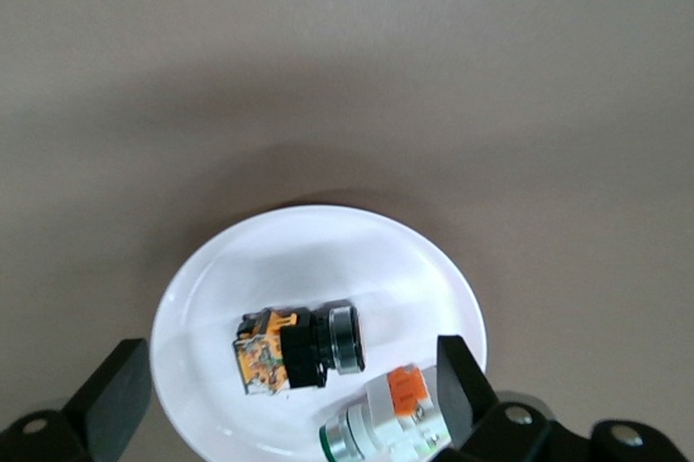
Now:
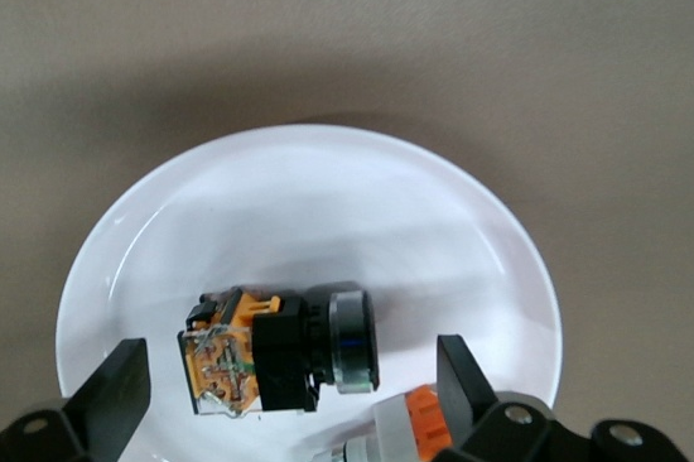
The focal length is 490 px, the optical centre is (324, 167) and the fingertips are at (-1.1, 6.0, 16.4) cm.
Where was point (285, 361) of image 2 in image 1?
[303, 355]
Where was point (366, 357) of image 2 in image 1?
[354, 350]
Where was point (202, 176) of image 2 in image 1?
[239, 239]
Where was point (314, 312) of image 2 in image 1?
[320, 322]
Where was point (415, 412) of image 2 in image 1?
[393, 385]
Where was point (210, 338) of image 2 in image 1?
[253, 344]
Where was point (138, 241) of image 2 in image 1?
[198, 284]
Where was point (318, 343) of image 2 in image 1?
[323, 343]
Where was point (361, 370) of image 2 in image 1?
[352, 358]
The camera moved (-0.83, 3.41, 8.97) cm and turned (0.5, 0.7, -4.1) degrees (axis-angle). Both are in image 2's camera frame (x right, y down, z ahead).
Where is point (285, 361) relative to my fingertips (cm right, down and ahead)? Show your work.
Match in image 1: (303, 355)
Lens distortion: small
Without the rotation = (303, 355) rotated by (-0.5, -0.7, 4.1) degrees = (283, 358)
Disparity in y = 358 − 361 = -3 px, too small to triangulate
Depth ≈ 16.5 cm
Right of the camera = (x − centre x) × depth / focal length = (285 − 324) × 16.5 / 490 = -1.3 cm
Down from the camera = (y − centre y) × depth / focal length = (361 − 167) × 16.5 / 490 = 6.5 cm
From the fingertips = (right, down, depth) − fingertips = (-1.3, 6.5, 16.5) − (-1.1, 6.0, 16.4) = (-0.2, 0.5, 0.1) cm
If I closed now, would that point be between the fingertips? yes
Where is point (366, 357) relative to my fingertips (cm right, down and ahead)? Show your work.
Match in image 1: (354, 350)
Lens distortion: small
Without the rotation = (354, 350) rotated by (-0.5, -0.7, 4.1) degrees = (335, 356)
Disparity in x = 335 − 366 = -31 px
Pixels from centre = 335 − 324 = 11 px
Depth = (focal length × move right − pixels from centre × move ahead) / disparity = (490 × (-0.83) − 11 × 8.97) / (-31) = (-406.7 − 98.67) / (-31) = -505.37 / (-31) = 16.3 cm
Right of the camera = (x − centre x) × depth / focal length = (366 − 324) × 16.3 / 490 = 1.4 cm
Down from the camera = (y − centre y) × depth / focal length = (357 − 167) × 16.3 / 490 = 6.3 cm
From the fingertips = (right, down, depth) − fingertips = (1.4, 6.3, 16.3) − (-1.1, 6.0, 16.4) = (2.5, 0.3, -0.1) cm
If I closed now, would that point be between the fingertips? maybe
